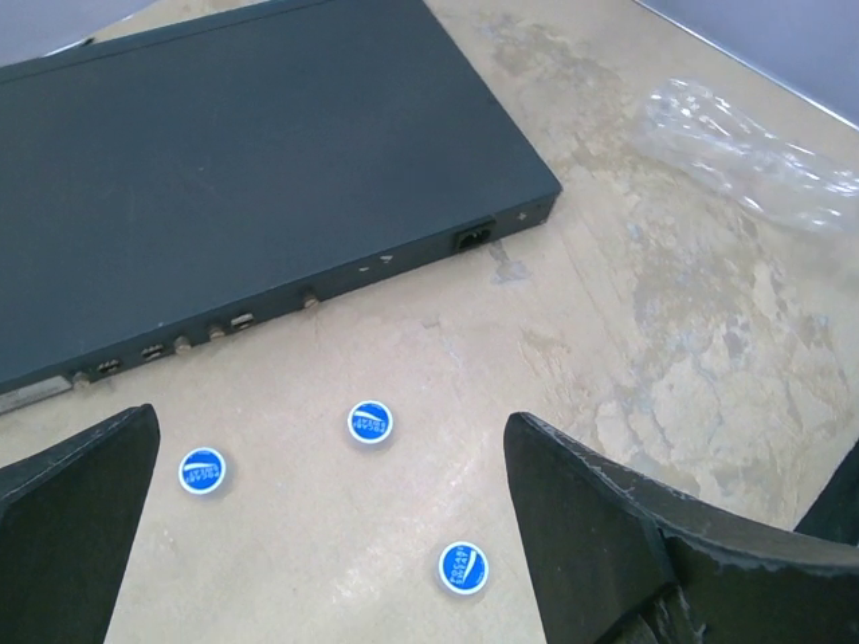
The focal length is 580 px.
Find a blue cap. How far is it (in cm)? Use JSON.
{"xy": [201, 472], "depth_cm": 35.7}
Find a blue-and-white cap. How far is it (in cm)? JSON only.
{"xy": [372, 419], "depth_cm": 37.5}
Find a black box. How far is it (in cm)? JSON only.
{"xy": [197, 173], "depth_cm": 42.8}
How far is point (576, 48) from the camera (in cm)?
56.4
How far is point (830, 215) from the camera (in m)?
0.48
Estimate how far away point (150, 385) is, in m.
0.40
